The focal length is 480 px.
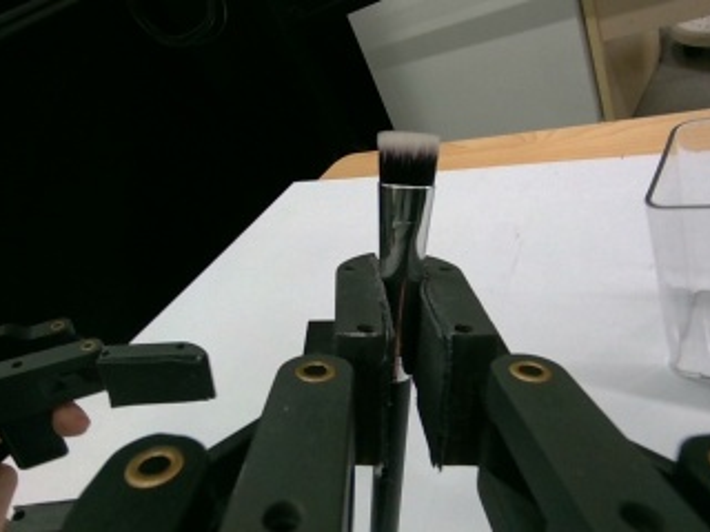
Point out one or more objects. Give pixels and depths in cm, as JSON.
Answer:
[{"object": "white-tipped bristles", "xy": [409, 151], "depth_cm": 9.2}]

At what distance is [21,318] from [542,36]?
151.4 centimetres

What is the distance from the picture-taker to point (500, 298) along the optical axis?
31.8 centimetres

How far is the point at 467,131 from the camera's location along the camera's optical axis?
1.68 metres

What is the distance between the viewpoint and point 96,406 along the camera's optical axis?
0.44m

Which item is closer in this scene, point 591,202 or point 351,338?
point 351,338

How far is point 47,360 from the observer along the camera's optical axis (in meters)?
0.17

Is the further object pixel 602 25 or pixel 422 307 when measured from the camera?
pixel 602 25

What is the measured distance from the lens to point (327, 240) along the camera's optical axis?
487mm

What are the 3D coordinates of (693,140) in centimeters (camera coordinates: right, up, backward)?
(14.3, 5.3, -20.2)

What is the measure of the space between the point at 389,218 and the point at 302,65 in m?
1.52

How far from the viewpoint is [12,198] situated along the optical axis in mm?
1066

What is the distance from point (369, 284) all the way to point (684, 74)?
1935mm

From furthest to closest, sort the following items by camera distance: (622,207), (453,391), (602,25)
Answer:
(602,25), (622,207), (453,391)

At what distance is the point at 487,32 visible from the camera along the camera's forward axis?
4.619 feet

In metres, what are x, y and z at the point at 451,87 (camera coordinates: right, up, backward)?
(0.320, 0.593, -1.598)

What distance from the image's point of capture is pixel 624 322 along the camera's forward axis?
0.859 ft

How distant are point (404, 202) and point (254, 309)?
0.38 meters
